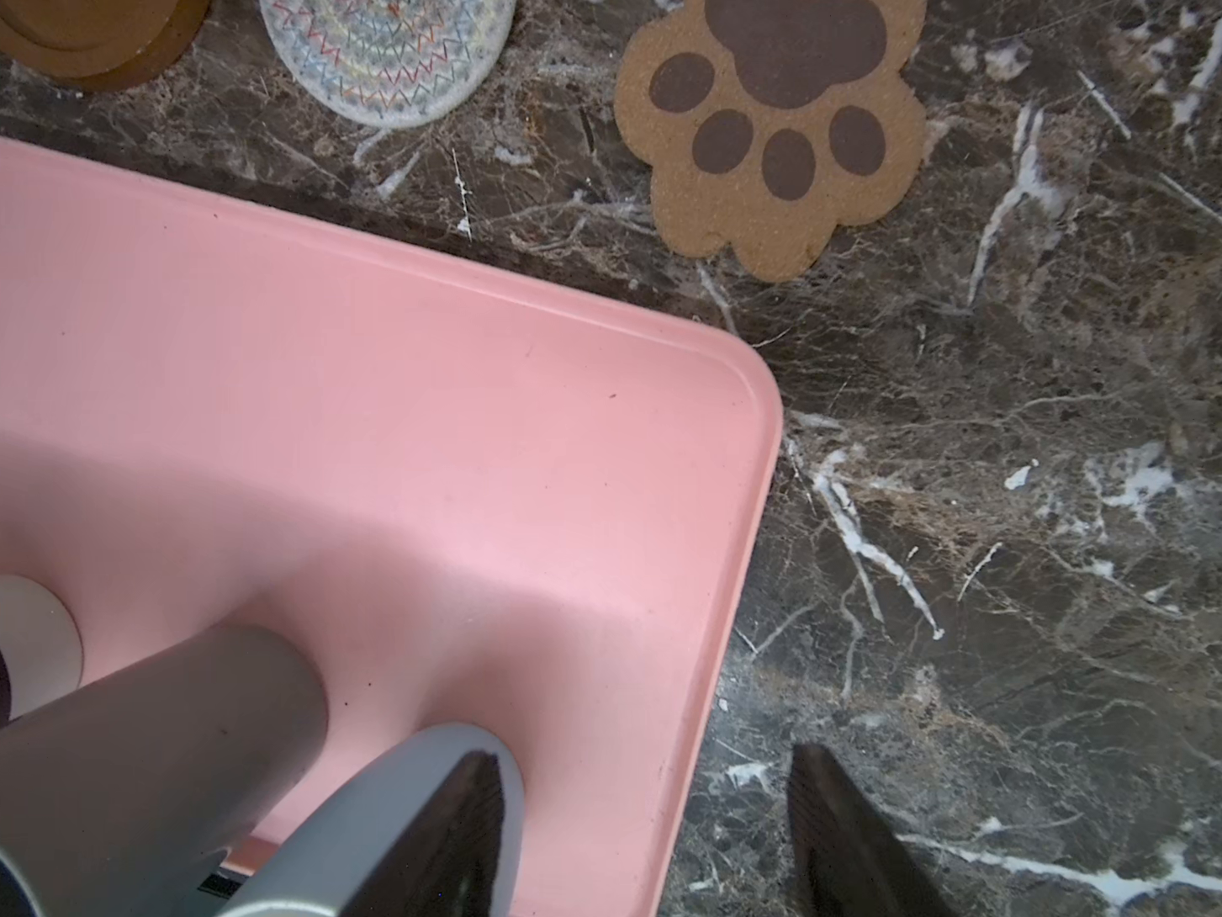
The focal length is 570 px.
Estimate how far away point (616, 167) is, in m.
0.227
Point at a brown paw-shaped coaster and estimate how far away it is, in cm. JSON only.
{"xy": [767, 108], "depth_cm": 21.4}
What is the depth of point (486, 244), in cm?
23.3
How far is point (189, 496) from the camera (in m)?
0.252
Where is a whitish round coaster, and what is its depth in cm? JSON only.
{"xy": [386, 31], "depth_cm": 22.1}
